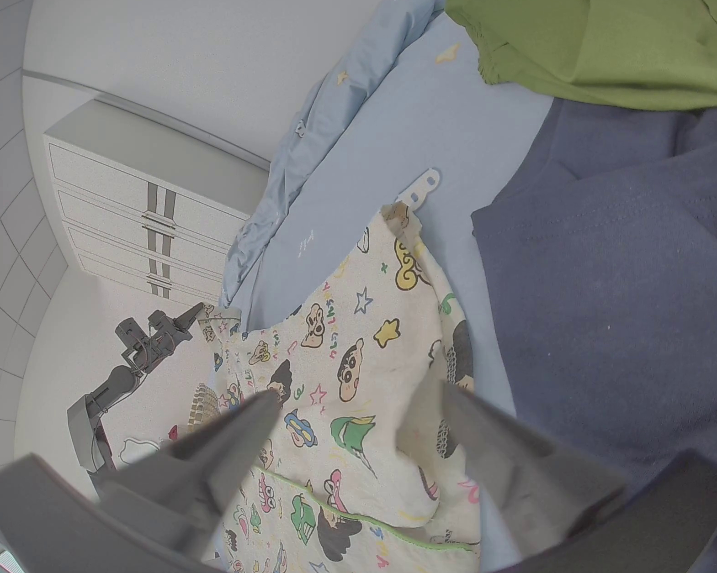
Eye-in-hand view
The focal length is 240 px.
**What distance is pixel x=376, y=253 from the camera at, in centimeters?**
19.1 cm

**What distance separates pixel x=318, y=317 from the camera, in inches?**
10.0 in

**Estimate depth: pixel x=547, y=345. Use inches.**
3.0 in

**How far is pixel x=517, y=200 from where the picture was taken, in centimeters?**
10.3 cm

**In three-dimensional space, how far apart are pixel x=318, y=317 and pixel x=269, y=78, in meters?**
1.519 m

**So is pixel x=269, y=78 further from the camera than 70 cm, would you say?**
yes

